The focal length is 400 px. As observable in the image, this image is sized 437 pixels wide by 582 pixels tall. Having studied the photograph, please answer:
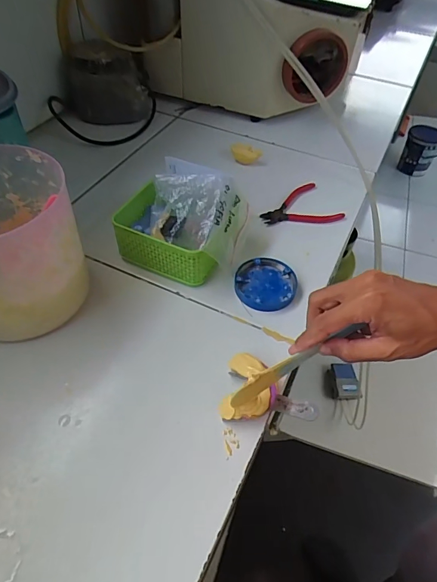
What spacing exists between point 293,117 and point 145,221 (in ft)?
1.413

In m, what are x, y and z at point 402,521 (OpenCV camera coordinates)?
(0.498, 0.623, 1.082)

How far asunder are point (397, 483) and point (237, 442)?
995 millimetres

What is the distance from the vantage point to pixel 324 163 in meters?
0.723

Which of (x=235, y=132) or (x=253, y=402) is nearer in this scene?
(x=253, y=402)

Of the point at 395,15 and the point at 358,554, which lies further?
the point at 395,15

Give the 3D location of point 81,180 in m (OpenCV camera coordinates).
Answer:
(-0.228, -0.183, 0.665)

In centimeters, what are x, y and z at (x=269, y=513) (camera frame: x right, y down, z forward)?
(13.7, 59.8, 107.4)

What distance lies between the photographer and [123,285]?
0.519 meters

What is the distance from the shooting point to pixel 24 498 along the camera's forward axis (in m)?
0.350

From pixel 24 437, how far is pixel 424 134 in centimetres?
224.6

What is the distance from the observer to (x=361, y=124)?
0.868 meters

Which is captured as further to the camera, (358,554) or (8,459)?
(358,554)

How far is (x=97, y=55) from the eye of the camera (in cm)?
70.7

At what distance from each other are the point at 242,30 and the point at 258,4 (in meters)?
0.043

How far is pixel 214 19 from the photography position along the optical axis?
665 millimetres

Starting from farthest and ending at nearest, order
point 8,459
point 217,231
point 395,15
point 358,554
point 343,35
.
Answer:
1. point 395,15
2. point 358,554
3. point 343,35
4. point 217,231
5. point 8,459

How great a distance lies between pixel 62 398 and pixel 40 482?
8.2cm

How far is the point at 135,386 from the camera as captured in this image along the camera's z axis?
0.431m

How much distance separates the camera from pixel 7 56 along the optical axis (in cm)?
74.4

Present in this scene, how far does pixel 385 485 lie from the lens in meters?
1.145

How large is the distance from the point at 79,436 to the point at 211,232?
260 millimetres

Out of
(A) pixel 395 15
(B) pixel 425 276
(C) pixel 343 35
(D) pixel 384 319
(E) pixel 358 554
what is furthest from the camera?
(B) pixel 425 276
